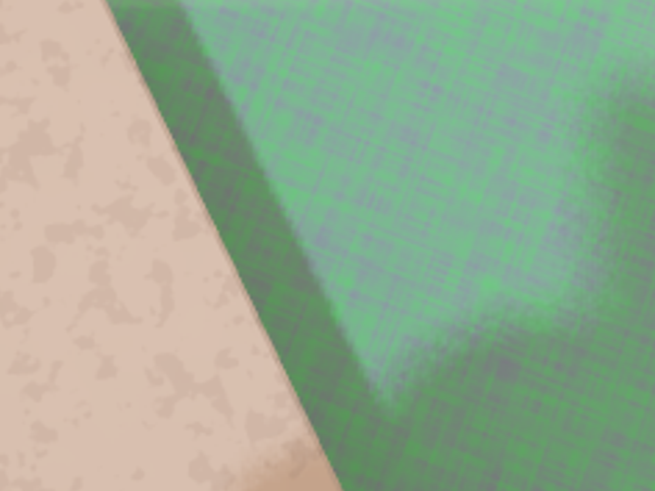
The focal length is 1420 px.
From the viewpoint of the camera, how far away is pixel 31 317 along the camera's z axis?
0.207 m

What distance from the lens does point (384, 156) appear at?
0.267m

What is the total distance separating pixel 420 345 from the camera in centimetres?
26.0

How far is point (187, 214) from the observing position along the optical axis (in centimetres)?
21.1

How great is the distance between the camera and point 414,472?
255 millimetres
